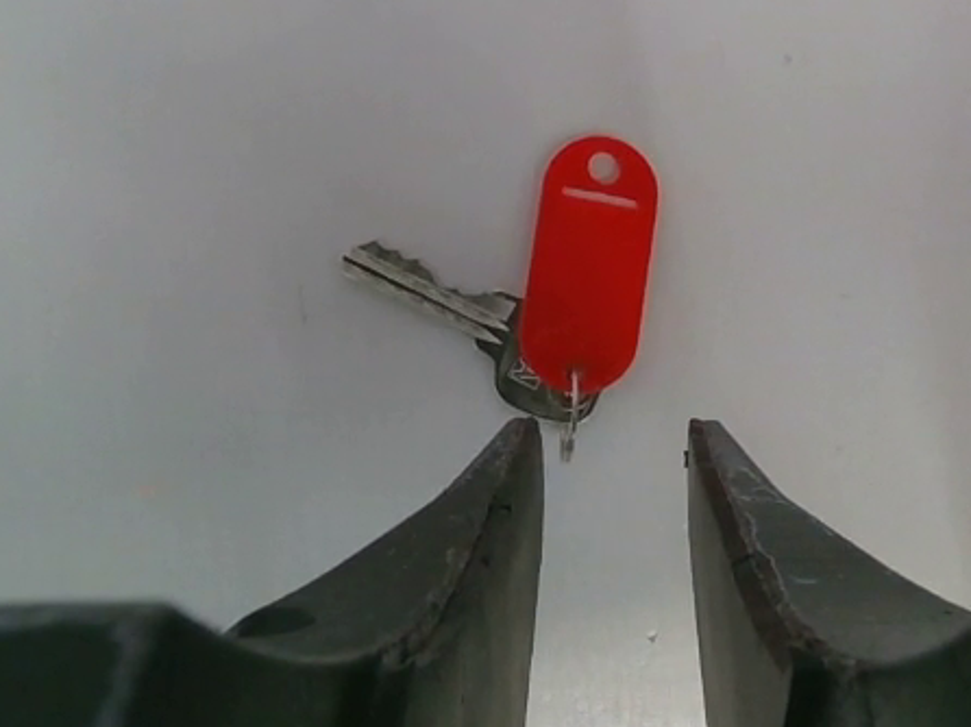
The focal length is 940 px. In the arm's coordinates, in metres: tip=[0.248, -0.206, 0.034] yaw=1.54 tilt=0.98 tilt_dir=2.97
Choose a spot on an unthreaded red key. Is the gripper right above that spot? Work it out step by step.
Unthreaded red key: at (595, 218)
Going straight down, the gripper lands at: (585, 441)
Gap right in the picture ~ 0.002 m
Gap up in the picture ~ 0.040 m
Picture right, in the arm's axes = (cos(yaw), sin(yaw)) = (cos(1.54), sin(1.54)) = (0.031, 1.000)
Picture up, in the arm's axes = (-sin(yaw), cos(yaw)) = (-1.000, 0.031)
Move = gap right * picture right + gap up * picture up = 0.002 * (0.031, 1.000) + 0.040 * (-1.000, 0.031) = (-0.040, 0.003) m
Goal = tip + move = (0.248, -0.206) + (-0.040, 0.003) = (0.208, -0.203) m
Distance to move = sqrt((-0.040)**2 + 0.003**2) = 0.040 m
Lined up (within 0.02 m)? 0.040 >= 0.02, so no
